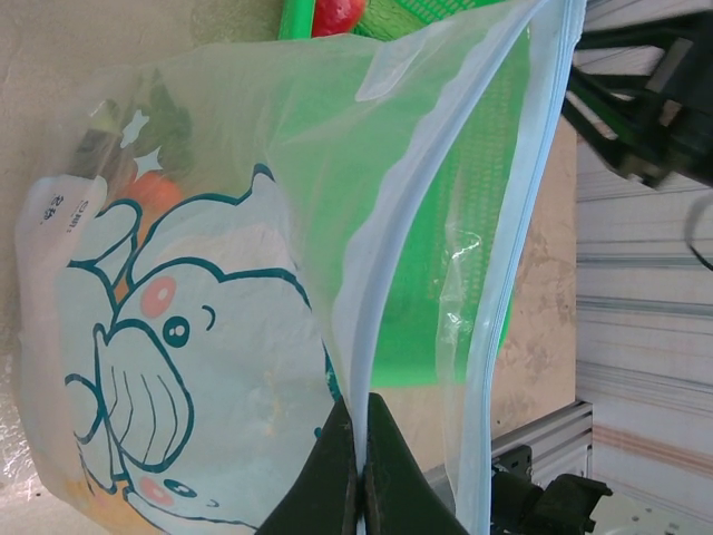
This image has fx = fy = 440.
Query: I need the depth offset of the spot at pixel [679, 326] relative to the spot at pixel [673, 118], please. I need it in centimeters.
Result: approx. 43.4 centimeters
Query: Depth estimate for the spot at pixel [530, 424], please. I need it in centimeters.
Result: approx. 63.2 centimeters
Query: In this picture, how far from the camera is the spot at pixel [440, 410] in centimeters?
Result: approx. 50.3 centimeters
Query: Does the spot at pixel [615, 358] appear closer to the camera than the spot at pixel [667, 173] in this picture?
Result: no
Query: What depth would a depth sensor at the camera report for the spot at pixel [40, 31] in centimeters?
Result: approx. 26.5 centimeters
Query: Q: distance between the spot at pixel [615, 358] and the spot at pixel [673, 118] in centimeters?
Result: approx. 61.8 centimeters
